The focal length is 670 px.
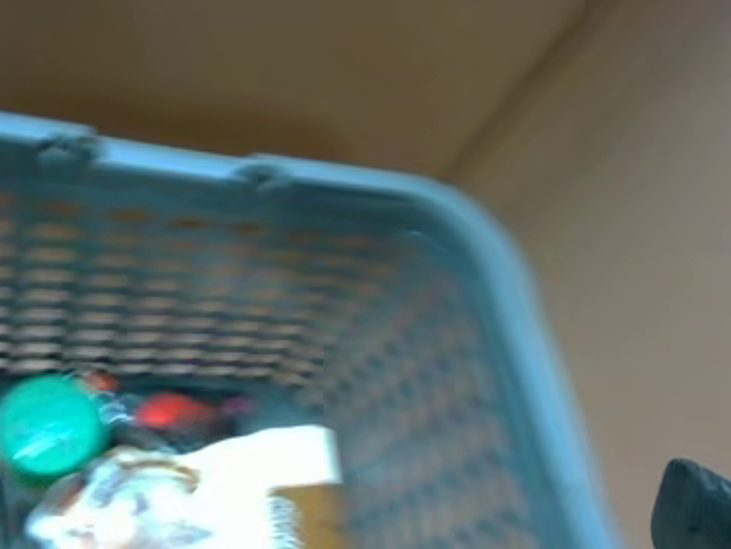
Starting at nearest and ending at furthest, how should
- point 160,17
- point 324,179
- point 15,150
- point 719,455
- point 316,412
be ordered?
1. point 15,150
2. point 324,179
3. point 160,17
4. point 316,412
5. point 719,455

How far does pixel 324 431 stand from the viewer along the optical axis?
0.552 meters

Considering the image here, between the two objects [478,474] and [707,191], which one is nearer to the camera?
[478,474]

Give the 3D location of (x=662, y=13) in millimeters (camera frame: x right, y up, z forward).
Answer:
(269, 238, 615)

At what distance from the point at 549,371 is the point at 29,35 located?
41.2 cm

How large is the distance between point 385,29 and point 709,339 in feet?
1.316

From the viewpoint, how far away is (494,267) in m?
0.416

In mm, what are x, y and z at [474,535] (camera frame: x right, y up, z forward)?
(62, -150, 387)

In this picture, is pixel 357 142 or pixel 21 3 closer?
pixel 21 3

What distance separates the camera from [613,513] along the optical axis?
2.345ft

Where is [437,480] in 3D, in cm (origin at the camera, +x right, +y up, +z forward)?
(4.4, -12.9, 42.3)

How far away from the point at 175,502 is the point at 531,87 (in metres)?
0.490

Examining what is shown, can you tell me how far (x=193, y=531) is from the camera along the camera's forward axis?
46.8cm

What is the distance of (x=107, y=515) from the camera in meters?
0.442

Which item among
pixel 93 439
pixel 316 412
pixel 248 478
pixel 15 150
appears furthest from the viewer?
pixel 316 412

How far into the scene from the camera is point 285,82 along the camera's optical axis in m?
0.554

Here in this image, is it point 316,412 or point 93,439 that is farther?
point 316,412

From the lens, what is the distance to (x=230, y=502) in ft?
1.614

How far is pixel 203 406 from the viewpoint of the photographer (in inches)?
20.85

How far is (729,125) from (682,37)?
0.098m

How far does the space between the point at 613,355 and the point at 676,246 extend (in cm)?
13.3

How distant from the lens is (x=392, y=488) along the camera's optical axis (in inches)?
18.40

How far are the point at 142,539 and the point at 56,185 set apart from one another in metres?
0.255
